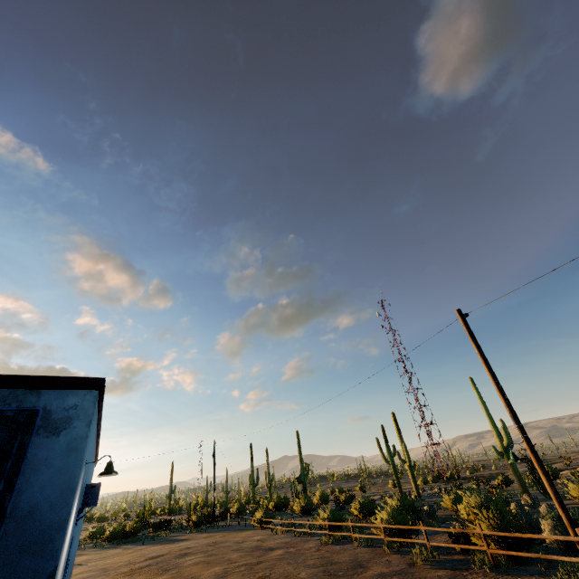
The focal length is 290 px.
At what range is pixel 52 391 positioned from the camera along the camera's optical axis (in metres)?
5.94

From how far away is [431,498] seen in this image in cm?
3509

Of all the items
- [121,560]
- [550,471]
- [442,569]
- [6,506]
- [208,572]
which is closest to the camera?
[6,506]

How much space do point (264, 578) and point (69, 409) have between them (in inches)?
382

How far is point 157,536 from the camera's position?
95.3ft

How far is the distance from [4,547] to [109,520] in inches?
3809

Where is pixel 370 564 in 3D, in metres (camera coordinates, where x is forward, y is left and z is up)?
(10.80, -3.02, -10.25)

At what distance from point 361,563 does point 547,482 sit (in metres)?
7.39

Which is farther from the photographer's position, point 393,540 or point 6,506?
point 393,540

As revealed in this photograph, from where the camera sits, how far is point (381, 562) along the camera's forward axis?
35.8 feet

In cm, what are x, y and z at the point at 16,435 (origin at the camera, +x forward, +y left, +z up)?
(535, 504, -270)

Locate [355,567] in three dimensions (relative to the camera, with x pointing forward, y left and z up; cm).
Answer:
(1052, -238, -1011)

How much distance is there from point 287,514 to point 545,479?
35.4 metres

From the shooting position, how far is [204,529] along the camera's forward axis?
29969mm

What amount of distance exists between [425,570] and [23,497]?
1140cm

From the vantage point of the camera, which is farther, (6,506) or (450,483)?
(450,483)

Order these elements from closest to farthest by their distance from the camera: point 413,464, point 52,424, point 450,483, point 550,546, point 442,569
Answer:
1. point 52,424
2. point 442,569
3. point 550,546
4. point 413,464
5. point 450,483

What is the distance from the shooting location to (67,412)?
587cm

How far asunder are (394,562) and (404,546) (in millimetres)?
3068

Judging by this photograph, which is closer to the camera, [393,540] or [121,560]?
[393,540]

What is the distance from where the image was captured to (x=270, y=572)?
36.3 ft

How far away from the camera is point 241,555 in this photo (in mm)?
14945

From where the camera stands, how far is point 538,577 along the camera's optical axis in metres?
7.70
